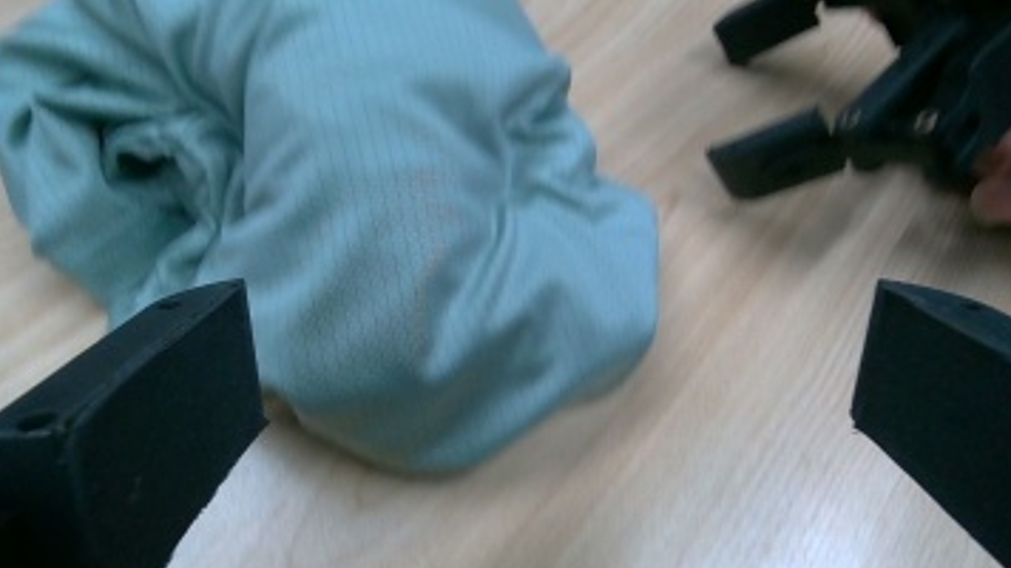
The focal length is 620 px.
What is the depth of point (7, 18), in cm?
26.6
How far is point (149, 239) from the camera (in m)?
0.18
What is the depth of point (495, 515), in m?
0.16
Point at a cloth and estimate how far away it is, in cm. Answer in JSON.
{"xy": [362, 194], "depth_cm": 14.3}
